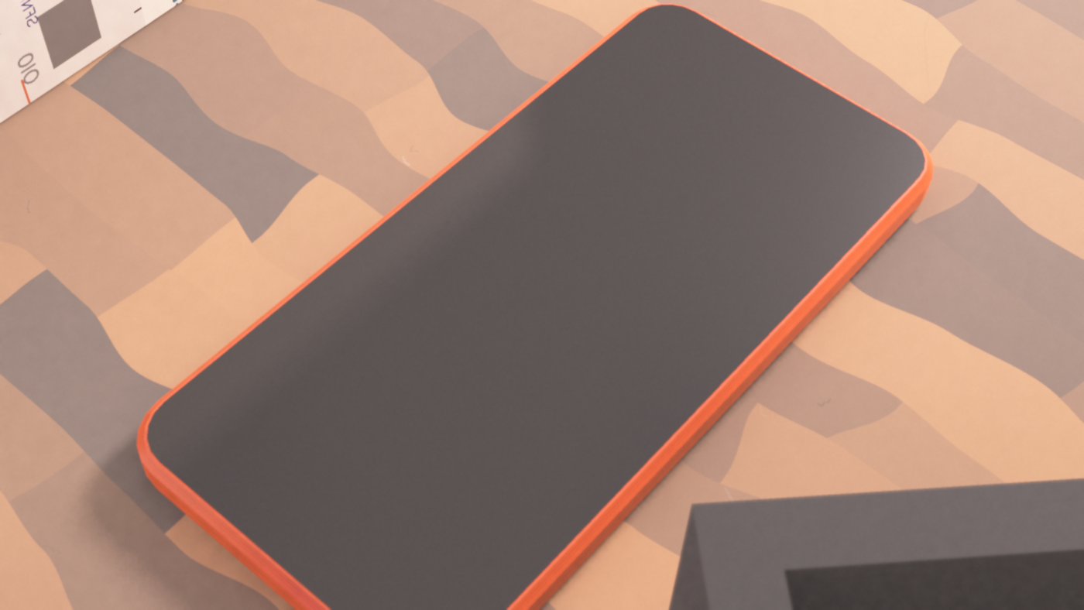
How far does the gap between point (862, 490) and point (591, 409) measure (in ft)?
0.16

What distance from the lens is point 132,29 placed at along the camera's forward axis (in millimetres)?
325

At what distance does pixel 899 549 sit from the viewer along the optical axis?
0.17m

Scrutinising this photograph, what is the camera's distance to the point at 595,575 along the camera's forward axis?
253mm

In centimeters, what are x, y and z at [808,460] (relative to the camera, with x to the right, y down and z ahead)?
(4.7, 2.8, 26.7)

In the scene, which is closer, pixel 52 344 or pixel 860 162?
pixel 52 344

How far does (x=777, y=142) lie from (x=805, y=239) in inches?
0.99

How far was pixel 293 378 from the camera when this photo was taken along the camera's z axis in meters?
0.27

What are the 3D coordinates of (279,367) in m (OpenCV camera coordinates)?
(-0.046, 0.011, 0.266)

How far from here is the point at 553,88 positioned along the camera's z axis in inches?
12.17

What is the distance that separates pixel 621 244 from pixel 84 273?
0.10 m

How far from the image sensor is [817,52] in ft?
1.08

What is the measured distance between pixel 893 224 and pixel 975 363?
0.03 m

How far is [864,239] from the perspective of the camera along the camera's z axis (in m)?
0.29

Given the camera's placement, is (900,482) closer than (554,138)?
Yes

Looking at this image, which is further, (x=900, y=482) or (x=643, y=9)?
(x=643, y=9)

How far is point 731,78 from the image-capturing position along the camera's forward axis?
0.31m
